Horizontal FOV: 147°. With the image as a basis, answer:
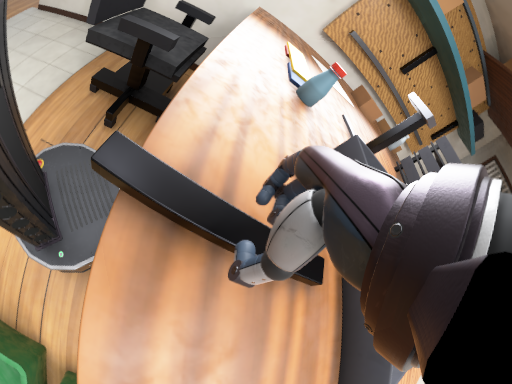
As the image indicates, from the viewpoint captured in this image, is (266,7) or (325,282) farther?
(266,7)

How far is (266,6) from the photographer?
3.572ft

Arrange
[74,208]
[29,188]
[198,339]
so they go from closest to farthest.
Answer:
[198,339], [29,188], [74,208]

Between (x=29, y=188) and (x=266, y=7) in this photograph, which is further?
(x=266, y=7)

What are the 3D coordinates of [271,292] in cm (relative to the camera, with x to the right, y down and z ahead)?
(1.6, 10.1, 18.2)

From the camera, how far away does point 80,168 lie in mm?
572

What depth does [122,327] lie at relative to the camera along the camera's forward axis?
9.3 centimetres

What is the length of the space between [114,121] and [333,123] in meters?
1.165

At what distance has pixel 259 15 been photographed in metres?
0.788

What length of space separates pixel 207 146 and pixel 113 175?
109 mm

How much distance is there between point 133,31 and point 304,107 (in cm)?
73.6

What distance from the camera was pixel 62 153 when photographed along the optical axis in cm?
53.0

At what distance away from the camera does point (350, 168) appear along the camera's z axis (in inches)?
2.85

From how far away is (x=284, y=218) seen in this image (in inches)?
3.26

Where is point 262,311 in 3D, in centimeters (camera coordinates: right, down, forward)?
(0.6, 11.4, 16.7)

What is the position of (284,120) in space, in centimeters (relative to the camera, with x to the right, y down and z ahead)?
(5.2, -13.0, 34.5)

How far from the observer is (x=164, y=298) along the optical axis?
0.402ft

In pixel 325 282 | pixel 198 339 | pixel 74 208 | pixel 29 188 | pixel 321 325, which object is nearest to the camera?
pixel 198 339

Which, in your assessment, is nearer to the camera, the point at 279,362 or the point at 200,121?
the point at 279,362

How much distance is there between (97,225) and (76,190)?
164 millimetres

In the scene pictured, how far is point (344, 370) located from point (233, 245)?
0.245 m

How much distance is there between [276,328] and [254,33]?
0.759 m

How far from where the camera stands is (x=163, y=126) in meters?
0.182
